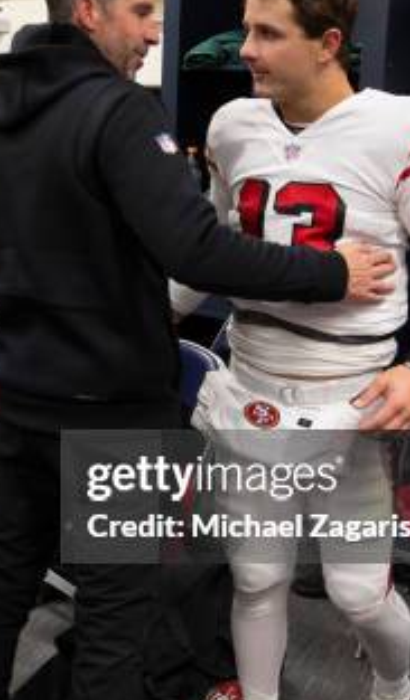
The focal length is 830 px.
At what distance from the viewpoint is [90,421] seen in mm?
1348

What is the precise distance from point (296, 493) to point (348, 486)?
0.10 meters

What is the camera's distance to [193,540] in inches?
86.8

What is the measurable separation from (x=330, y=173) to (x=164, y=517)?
2.32ft

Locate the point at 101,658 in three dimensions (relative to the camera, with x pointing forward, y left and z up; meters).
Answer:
(1.39, 0.16, -0.49)

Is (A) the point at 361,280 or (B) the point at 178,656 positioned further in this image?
(B) the point at 178,656

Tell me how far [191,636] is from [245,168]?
3.39 ft

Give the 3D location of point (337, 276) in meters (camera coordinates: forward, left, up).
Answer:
(1.30, -0.21, 0.12)

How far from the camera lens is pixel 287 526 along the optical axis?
158 centimetres

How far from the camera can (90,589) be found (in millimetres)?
1377

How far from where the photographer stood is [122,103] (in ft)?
3.93

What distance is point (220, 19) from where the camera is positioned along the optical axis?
273cm

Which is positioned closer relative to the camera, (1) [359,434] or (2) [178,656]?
(1) [359,434]

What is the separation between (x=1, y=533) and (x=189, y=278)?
0.60 meters

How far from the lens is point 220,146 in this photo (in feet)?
5.12

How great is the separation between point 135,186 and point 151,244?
88mm

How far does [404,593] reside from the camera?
2.51m

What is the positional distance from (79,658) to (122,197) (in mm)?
759

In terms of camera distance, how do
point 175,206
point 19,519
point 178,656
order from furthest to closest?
point 178,656 > point 19,519 > point 175,206

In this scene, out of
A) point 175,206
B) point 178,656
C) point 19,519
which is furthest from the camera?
point 178,656

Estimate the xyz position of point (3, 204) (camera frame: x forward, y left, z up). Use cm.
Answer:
(132, 32, 24)

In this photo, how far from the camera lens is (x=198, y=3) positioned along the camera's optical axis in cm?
261
